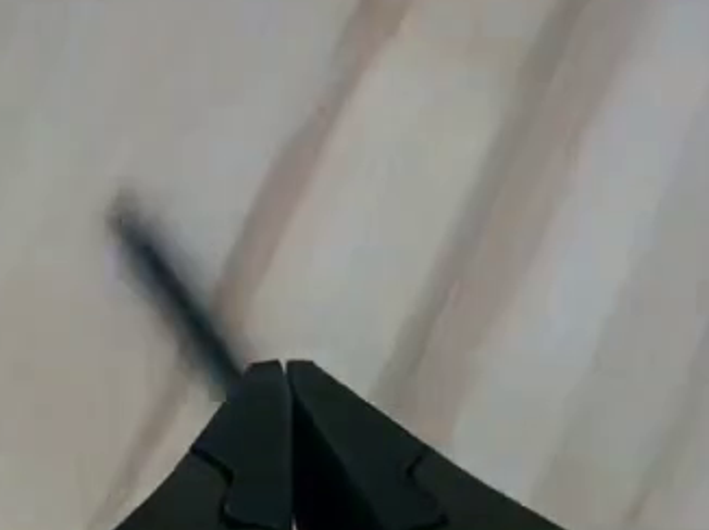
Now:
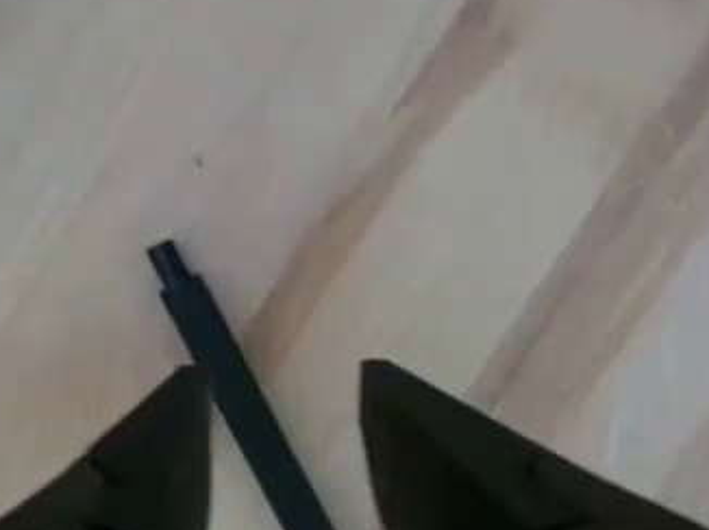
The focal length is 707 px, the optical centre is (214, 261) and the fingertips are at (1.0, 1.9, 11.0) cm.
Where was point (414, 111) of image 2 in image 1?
[337, 72]
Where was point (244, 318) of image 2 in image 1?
[212, 271]
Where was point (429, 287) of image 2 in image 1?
[366, 227]
